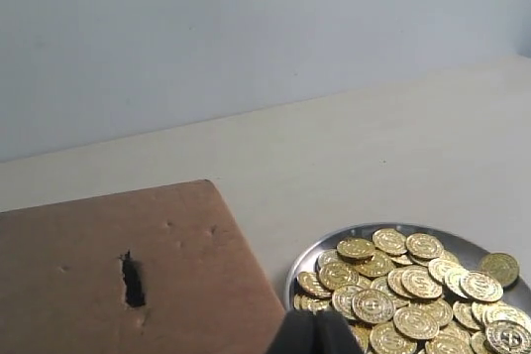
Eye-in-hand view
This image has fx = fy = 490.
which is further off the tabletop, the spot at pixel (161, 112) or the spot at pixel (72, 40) The spot at pixel (72, 40)
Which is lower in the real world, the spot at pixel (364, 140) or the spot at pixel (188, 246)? The spot at pixel (364, 140)
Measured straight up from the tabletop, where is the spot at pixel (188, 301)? 11.0cm
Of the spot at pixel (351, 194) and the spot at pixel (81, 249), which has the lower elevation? The spot at pixel (351, 194)
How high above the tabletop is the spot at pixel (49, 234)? 11.1cm
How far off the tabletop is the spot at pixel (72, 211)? 11.1cm
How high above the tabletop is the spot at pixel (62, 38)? 12.9cm
